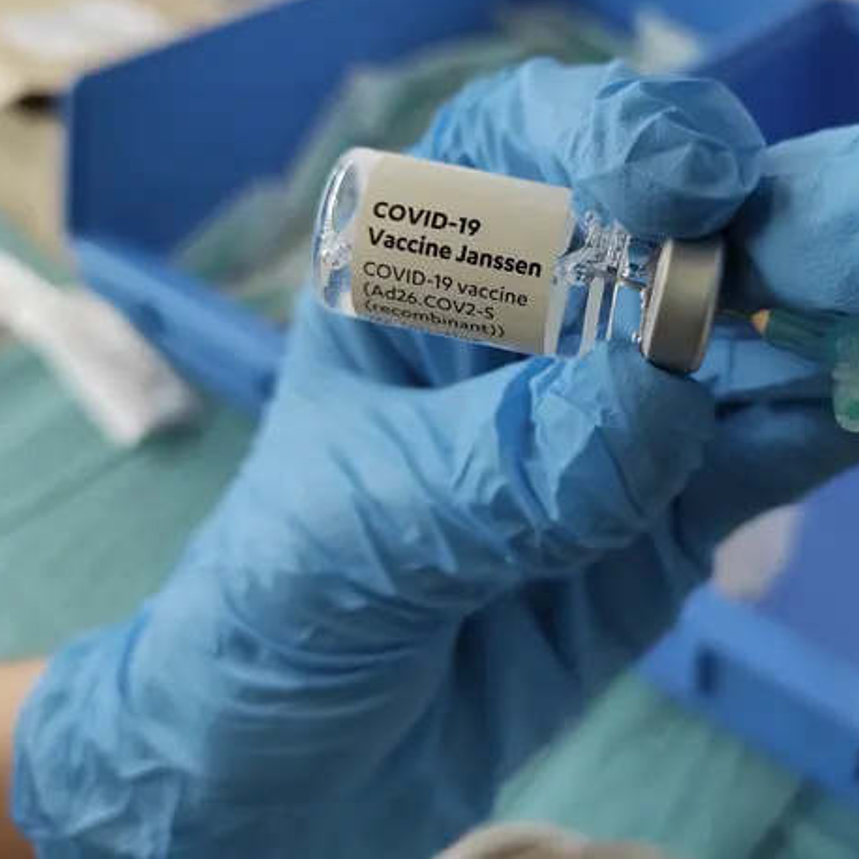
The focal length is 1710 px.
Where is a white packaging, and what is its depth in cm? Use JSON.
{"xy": [92, 353], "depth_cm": 30.1}
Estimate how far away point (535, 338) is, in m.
0.183
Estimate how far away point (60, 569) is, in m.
0.275
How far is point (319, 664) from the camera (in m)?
0.207
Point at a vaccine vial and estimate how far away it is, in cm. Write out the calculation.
Position in the image: (505, 261)
Opposite edges: (317, 220), (715, 310)
Apparent size = sqrt((715 - 317)**2 + (310 - 220)**2) = 408 px
Real size ~ 4.3 cm
Depth = focal length * real size / apparent size = 1710 * 4.3 / 408 = 18.0 cm
